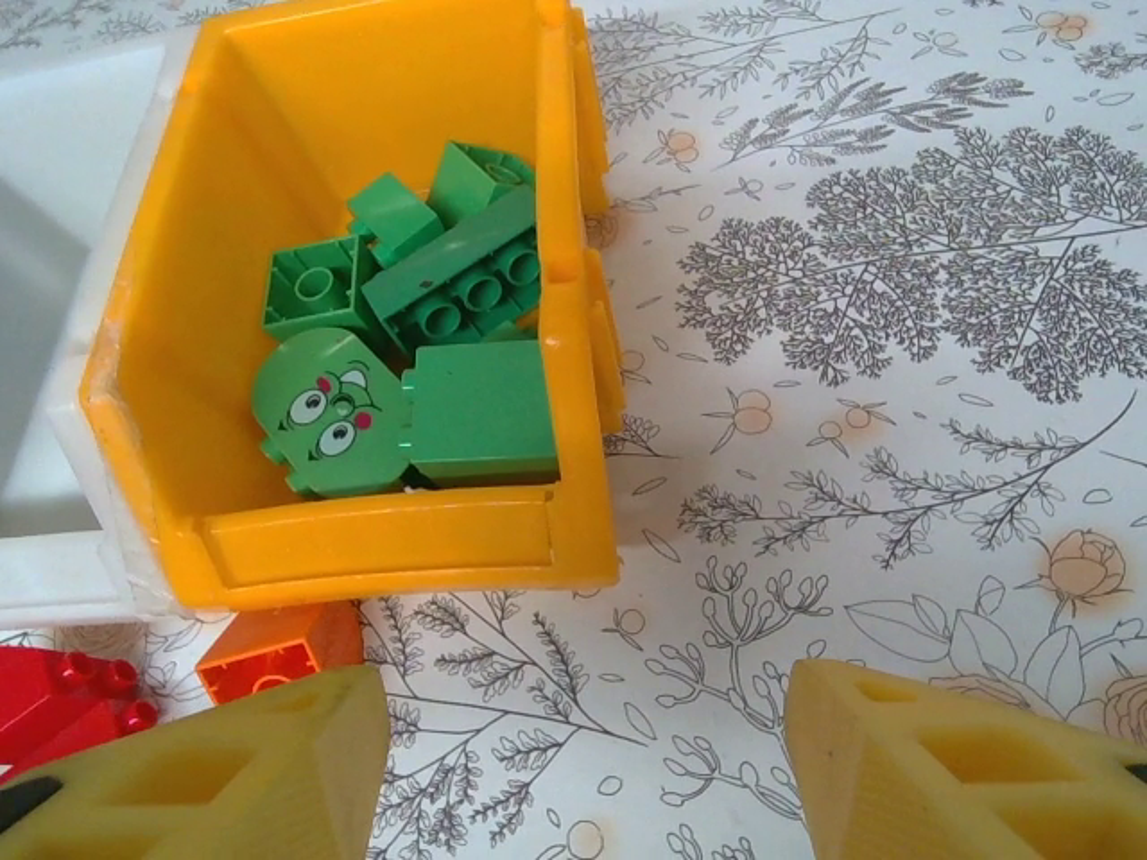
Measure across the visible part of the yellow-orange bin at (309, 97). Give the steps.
True size ≈ 12.4 cm
Edges: (104, 315), (604, 284)
Size in the image = √((604 − 104)² + (315 − 284)²) = 501 px
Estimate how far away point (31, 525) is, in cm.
24.6
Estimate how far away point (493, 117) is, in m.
0.244
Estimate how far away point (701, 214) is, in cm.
25.1
